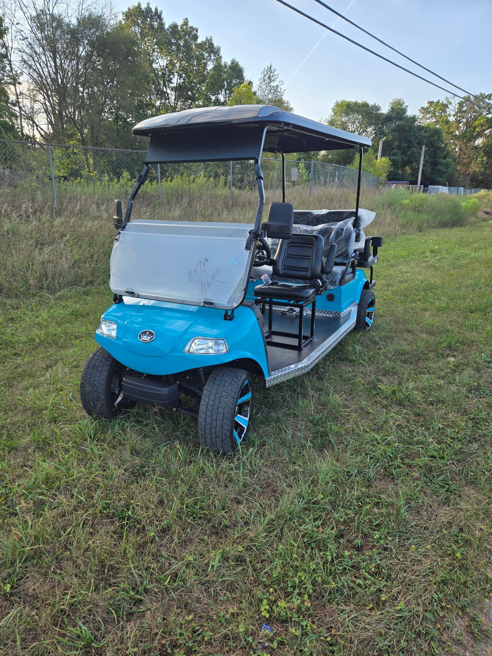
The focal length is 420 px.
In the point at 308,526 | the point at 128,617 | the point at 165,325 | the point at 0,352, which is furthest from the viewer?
the point at 0,352

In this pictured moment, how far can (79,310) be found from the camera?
5129 mm

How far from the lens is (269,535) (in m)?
2.10

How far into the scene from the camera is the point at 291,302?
4.02m

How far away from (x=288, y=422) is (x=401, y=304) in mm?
3523

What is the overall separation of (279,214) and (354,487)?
173 centimetres

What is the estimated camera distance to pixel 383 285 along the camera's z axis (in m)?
6.97

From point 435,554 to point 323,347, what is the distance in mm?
1760

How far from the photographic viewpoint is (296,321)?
13.9 ft

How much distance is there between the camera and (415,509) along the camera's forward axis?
230 centimetres

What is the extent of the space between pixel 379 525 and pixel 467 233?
14.0 meters

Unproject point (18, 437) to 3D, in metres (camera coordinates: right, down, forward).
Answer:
(-1.55, 0.75, 2.83)

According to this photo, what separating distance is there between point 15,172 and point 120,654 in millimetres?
8060

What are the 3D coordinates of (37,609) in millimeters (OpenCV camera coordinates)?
(-873, 1174, 1736)

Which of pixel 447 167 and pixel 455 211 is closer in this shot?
pixel 455 211

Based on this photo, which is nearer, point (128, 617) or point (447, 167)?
point (128, 617)

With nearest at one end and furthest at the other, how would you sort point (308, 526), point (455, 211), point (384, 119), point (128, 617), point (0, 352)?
point (128, 617), point (308, 526), point (0, 352), point (455, 211), point (384, 119)

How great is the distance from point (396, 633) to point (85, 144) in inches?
921

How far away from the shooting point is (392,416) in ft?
10.4

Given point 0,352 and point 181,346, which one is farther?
point 0,352

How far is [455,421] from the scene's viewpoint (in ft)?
10.1

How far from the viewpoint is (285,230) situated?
2.65 meters

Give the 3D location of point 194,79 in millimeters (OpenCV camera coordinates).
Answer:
(-4093, -19769, 33125)
